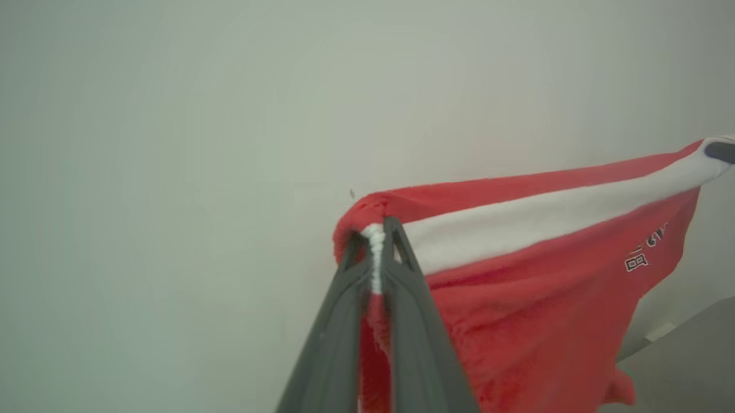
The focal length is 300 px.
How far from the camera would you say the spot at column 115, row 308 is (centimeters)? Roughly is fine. 23
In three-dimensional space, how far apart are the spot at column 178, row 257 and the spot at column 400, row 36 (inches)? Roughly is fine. 11
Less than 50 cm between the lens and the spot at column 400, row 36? yes
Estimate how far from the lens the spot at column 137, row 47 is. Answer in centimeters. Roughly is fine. 21
